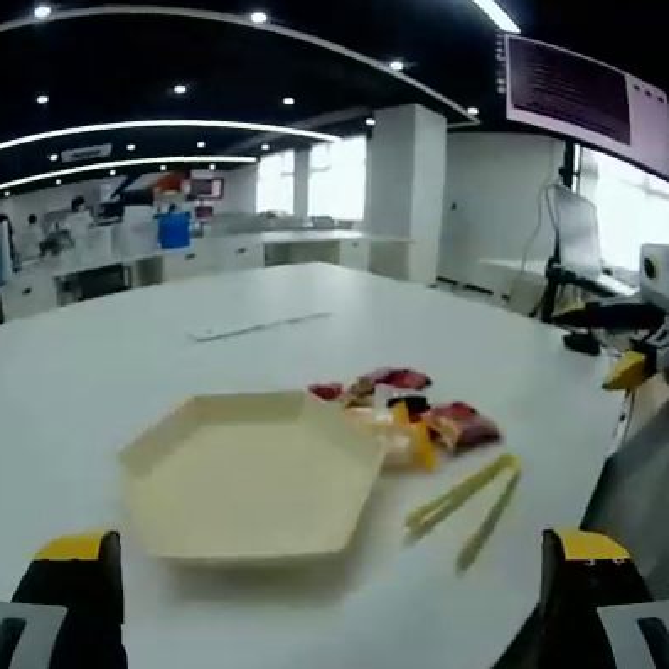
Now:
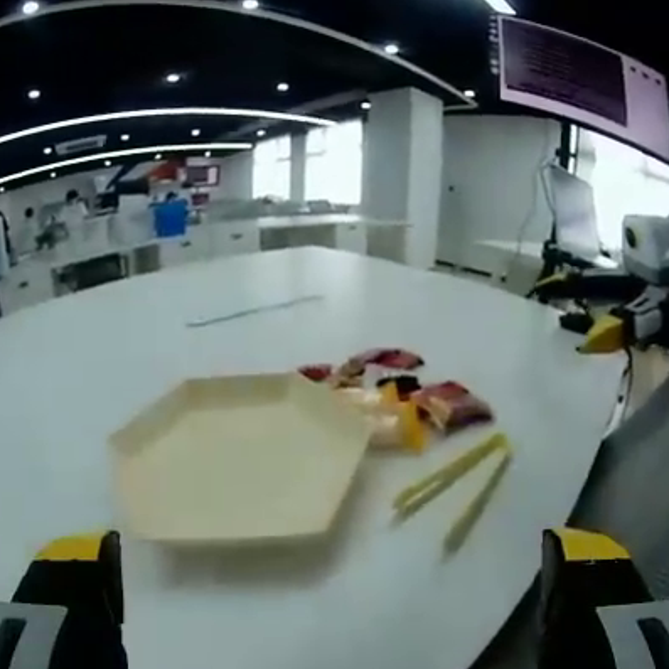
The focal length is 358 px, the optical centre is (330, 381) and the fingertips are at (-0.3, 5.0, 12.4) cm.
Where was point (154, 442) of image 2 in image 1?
[163, 458]
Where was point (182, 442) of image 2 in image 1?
[193, 459]
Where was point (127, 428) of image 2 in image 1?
[135, 444]
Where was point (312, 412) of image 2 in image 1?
[325, 431]
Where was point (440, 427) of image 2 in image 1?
[450, 447]
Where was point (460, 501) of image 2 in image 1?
[472, 520]
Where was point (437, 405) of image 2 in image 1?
[447, 425]
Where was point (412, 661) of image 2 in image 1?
out of view
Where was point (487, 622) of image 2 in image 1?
[499, 638]
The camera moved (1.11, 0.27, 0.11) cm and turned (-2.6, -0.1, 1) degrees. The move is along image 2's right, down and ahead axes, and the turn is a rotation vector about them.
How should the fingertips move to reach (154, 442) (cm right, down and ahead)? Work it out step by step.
Match in image 1: (163, 458)
Lens distortion: too large to triangulate
Depth by eye ≈ 28.7 cm
Right of the camera ≈ -15.7 cm
Down from the camera ≈ 5.4 cm
Offset = (right, down, depth) − fingertips = (-15.7, 5.4, 28.7) − (-0.3, 5.0, 12.4) = (-15.4, 0.4, 16.3) cm
Would closing now pinch that exact spot? no
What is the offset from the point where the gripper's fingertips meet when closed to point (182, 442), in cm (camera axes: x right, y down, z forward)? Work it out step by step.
Match in image 1: (193, 459)
Lens distortion: too large to triangulate
Depth by eye ≈ 29.3 cm
Right of the camera ≈ -13.0 cm
Down from the camera ≈ 5.4 cm
Offset = (right, down, depth) − fingertips = (-13.0, 5.4, 29.3) − (-0.3, 5.0, 12.4) = (-12.7, 0.4, 16.9) cm
Would closing now pinch that exact spot? no
